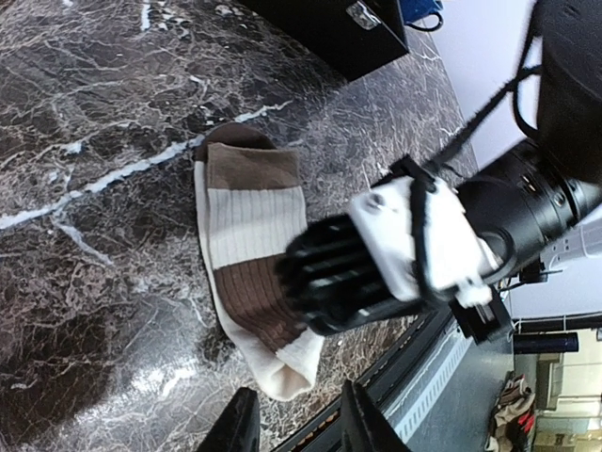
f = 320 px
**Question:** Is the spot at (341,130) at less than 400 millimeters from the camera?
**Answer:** Yes

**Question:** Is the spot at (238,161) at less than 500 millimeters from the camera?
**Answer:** Yes

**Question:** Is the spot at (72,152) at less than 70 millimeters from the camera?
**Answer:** No

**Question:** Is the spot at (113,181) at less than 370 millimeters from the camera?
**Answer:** Yes

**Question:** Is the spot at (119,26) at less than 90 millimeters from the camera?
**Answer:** No

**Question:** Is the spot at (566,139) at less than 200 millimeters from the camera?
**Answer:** Yes

